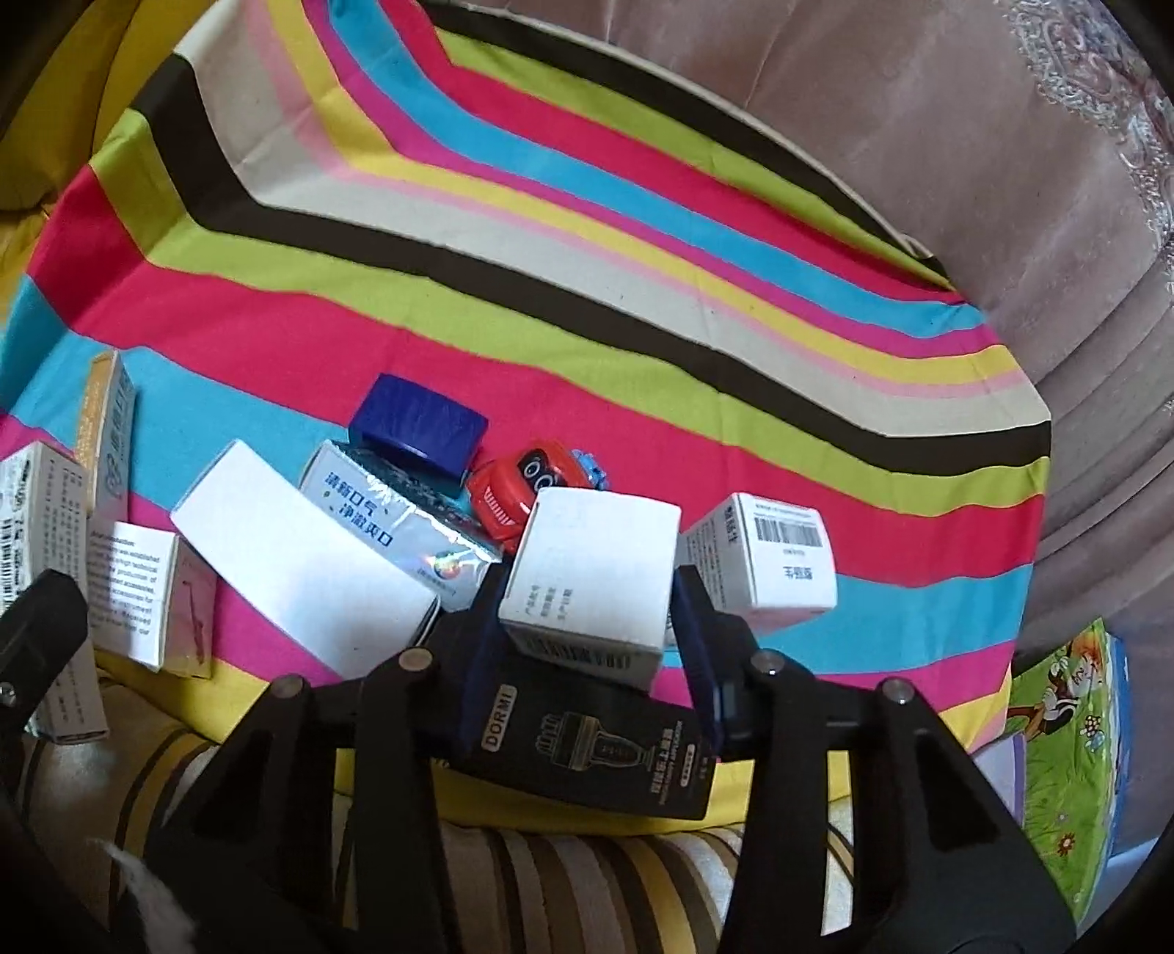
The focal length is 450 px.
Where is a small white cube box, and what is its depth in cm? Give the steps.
Location: (595, 580)
Edges: (516, 555), (669, 601)
Size in pixels = sqrt((669 - 516)^2 + (601 - 555)^2) = 160 px
True size: about 3.8 cm
Distance = focal length * true size / size in pixels = 450 * 3.8 / 160 = 10.7 cm
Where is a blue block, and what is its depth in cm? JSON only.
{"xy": [419, 426], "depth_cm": 15.8}
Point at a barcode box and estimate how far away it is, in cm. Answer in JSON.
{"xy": [771, 558], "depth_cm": 13.0}
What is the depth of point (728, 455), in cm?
25.5
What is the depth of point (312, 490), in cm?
12.2
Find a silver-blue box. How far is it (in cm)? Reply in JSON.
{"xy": [389, 514], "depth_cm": 12.7}
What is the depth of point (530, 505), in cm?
14.1
